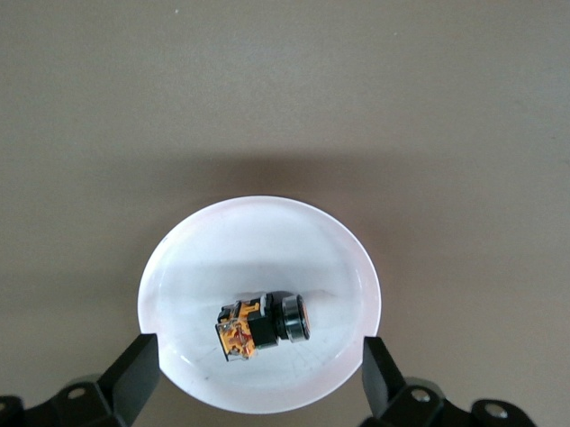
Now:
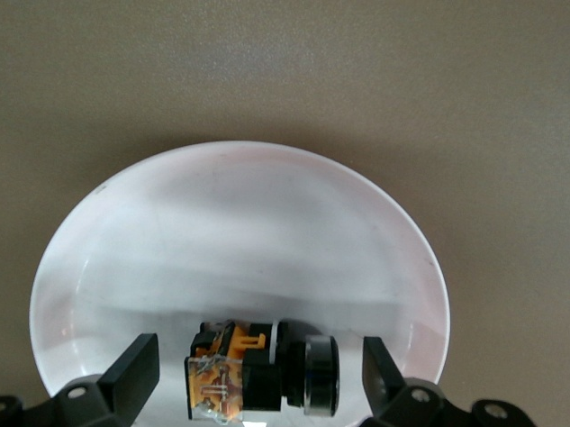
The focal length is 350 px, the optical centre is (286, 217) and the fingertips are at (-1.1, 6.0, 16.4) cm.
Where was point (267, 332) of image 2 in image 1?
[259, 301]
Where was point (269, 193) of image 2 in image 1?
[256, 221]
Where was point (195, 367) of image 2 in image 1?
[222, 328]
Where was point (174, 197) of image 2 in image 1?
[202, 235]
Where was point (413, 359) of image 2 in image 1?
[366, 298]
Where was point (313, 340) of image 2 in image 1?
[286, 300]
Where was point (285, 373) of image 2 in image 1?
[272, 320]
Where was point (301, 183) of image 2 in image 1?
[273, 212]
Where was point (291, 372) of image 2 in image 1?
[276, 319]
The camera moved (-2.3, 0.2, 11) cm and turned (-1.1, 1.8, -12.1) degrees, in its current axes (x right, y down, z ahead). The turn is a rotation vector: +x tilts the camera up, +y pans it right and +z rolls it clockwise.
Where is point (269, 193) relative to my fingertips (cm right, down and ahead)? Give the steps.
In image 1: (256, 221)
Lens distortion: small
With the camera's turn undone = (256, 221) rotated by (1.1, -1.8, 12.1) degrees = (246, 207)
Disparity in x = 246 − 269 = -23 px
Pixels from centre = 246 − 286 = -40 px
Depth = (focal length × move right − pixels from centre × move ahead) / disparity = (350 × (-2.3) − (-40) × 11) / (-23) = (-805 − (-440)) / (-23) = -365 / (-23) = 15.9 cm
Right of the camera = (x − centre x) × depth / focal length = (269 − 286) × 15.9 / 350 = -0.8 cm
Down from the camera = (y − centre y) × depth / focal length = (193 − 217) × 15.9 / 350 = -1.1 cm
From the fingertips = (right, down, depth) − fingertips = (-0.8, -1.1, 15.9) − (-1.1, 6.0, 16.4) = (0.3, -7.1, -0.5) cm
Between the fingers? no
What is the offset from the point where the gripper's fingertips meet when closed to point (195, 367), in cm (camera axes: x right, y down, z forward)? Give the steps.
In image 1: (222, 328)
Lens distortion: small
With the camera's turn undone = (222, 328) rotated by (1.1, -1.8, 12.1) degrees = (190, 304)
Disparity in y = 304 − 367 = -63 px
Pixels from centre = 304 − 217 = 87 px
Depth = (focal length × move down − pixels from centre × move ahead) / disparity = (350 × 0.2 − 87 × 11) / (-63) = (70 − 957) / (-63) = -887 / (-63) = 14.1 cm
Right of the camera = (x − centre x) × depth / focal length = (195 − 286) × 14.1 / 350 = -3.7 cm
Down from the camera = (y − centre y) × depth / focal length = (367 − 217) × 14.1 / 350 = 6.0 cm
From the fingertips = (right, down, depth) − fingertips = (-3.7, 6.0, 14.1) − (-1.1, 6.0, 16.4) = (-2.6, 0.0, -2.3) cm
Between the fingers? maybe
